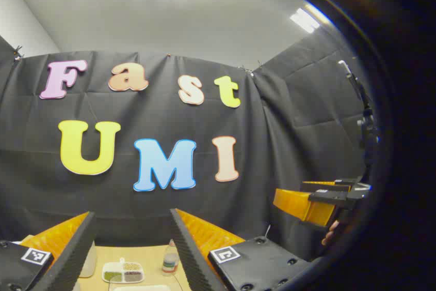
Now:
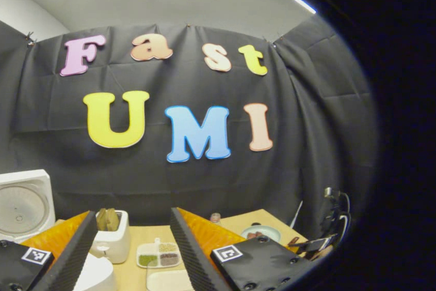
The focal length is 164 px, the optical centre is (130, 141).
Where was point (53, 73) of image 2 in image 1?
[33, 94]
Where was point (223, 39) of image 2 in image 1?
[200, 69]
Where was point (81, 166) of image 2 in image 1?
[52, 189]
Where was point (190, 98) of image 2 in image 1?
[159, 131]
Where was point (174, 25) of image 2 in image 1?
[155, 54]
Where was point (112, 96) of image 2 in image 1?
[85, 125]
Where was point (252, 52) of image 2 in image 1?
[228, 83]
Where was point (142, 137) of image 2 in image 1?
[111, 167]
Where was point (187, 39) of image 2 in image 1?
[164, 69]
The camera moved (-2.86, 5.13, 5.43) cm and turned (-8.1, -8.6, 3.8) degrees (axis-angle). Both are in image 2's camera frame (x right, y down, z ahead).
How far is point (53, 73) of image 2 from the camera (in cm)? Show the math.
In image 1: (33, 94)
Lens distortion: too large to triangulate
Depth by eye ≈ 91.5 cm
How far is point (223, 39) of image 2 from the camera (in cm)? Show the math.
In image 1: (200, 69)
Lens distortion: too large to triangulate
Depth by eye ≈ 76.7 cm
